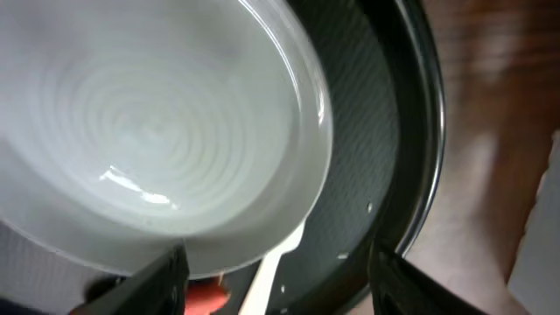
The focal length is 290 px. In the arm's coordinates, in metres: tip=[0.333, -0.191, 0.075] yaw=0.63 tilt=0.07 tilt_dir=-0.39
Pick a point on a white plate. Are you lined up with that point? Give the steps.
White plate: pixel (166, 143)
Going straight down, the gripper lands at: (275, 148)
Gap right in the picture ≈ -0.061 m
Gap up in the picture ≈ 0.003 m
Picture right, in the arm's axes = (cos(yaw), sin(yaw)) = (cos(0.63), sin(0.63)) = (0.808, 0.589)
Picture up, in the arm's axes = (-sin(yaw), cos(yaw)) = (-0.589, 0.808)
Move = gap right × picture right + gap up × picture up = -0.061 × (0.808, 0.589) + 0.003 × (-0.589, 0.808) = (-0.051, -0.034) m
New position = tip + move = (0.333, -0.191) + (-0.051, -0.034) = (0.282, -0.225) m
Length of the move = √((-0.051)² + (-0.034)²) = 0.061 m
Lined up (within 0.02 m)? 0.061 ≥ 0.02, so no
